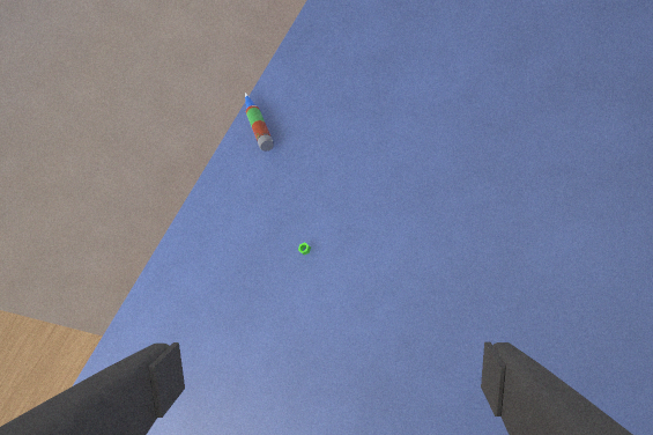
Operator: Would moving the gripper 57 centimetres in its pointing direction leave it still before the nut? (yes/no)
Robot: no
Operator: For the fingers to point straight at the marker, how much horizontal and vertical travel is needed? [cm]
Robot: For a straight-on approach to the marker, shift the end effector 10.6 centimetres left and 8.8 centimetres up.
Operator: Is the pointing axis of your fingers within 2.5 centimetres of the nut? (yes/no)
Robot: no
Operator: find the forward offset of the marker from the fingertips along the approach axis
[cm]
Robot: The fingertips would come level with the marker after a forward move of 37.2 centimetres.
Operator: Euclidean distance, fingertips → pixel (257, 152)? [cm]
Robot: The gap from the gripper tips to pixel (257, 152) is around 39.4 centimetres.
